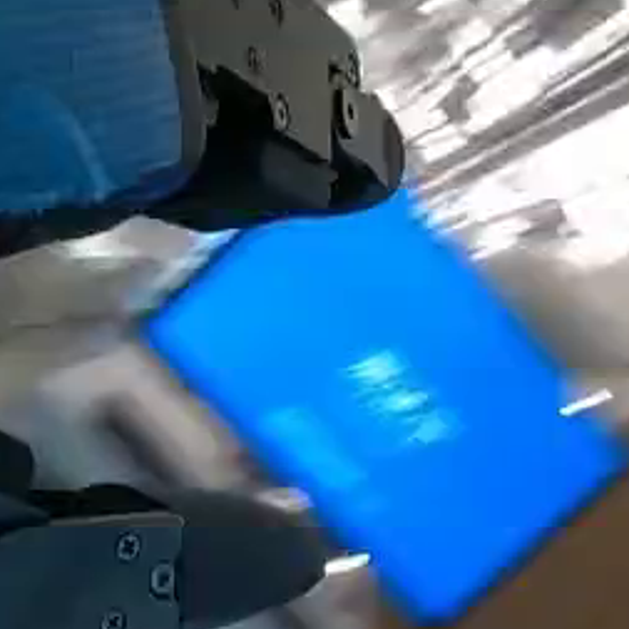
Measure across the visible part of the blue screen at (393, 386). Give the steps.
Real size ≈ 34.7 cm
Edge pixels: (292, 484), (493, 291)
Size in the image = √((493 - 292)² + (484 - 291)²) = 279 px
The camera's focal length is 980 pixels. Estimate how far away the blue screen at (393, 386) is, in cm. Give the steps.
Depth = focal length × real size / size in the image = 980 × 34.7 / 279 = 121.9 cm
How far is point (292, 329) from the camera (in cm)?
118.7
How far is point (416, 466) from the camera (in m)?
1.207
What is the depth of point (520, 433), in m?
1.215
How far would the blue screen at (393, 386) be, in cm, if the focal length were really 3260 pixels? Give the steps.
Depth = focal length × real size / size in the image = 3260 × 34.7 / 279 = 405.5 cm
